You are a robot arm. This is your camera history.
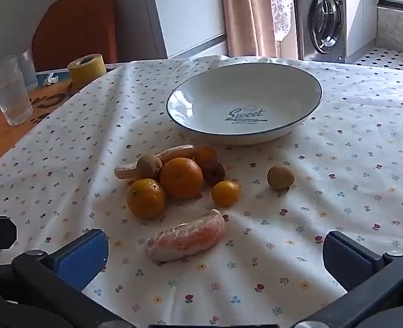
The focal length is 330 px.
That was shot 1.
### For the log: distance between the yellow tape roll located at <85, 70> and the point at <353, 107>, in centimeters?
52.4

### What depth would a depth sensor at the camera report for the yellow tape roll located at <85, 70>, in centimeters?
66.0

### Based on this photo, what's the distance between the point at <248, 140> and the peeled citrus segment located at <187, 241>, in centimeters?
14.5

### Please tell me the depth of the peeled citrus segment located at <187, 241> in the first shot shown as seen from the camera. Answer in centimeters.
28.0

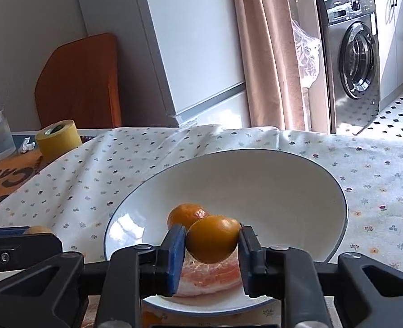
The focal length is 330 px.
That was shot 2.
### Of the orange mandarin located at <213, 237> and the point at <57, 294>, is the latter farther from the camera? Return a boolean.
False

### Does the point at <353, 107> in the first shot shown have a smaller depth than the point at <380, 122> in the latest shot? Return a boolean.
True

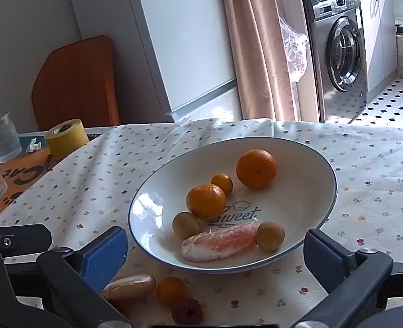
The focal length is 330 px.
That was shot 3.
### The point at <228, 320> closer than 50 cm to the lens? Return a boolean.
True

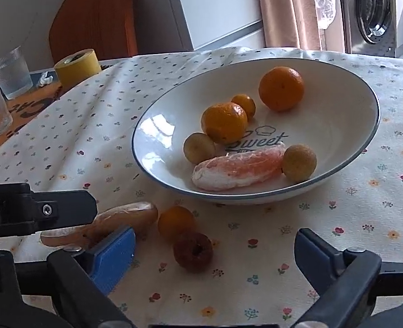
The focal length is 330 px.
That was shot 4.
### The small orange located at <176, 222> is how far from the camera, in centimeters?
21.9

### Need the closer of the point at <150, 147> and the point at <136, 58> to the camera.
point at <150, 147>

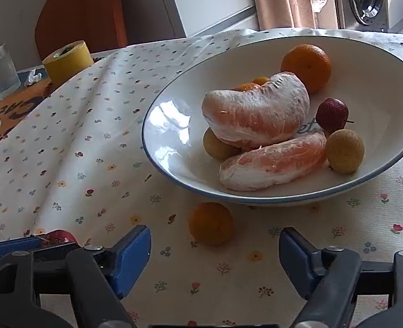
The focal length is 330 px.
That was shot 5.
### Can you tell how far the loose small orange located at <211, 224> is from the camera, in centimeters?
18.4

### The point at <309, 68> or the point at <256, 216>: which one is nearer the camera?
point at <256, 216>

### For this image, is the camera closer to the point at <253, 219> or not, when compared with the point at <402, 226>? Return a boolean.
False

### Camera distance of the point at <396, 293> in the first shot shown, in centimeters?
6.9

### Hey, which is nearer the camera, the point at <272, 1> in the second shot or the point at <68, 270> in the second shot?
point at <68, 270> in the second shot

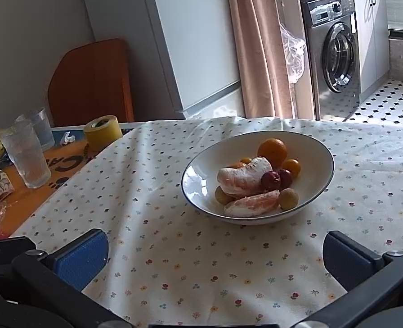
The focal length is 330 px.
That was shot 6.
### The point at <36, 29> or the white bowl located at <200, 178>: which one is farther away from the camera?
point at <36, 29>

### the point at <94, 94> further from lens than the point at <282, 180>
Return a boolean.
True

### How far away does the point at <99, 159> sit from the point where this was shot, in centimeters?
63.8

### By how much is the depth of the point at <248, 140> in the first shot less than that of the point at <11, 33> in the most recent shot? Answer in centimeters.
81.1

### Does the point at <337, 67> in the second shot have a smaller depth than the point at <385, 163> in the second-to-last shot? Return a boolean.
False

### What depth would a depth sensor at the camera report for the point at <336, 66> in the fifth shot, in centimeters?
26.9

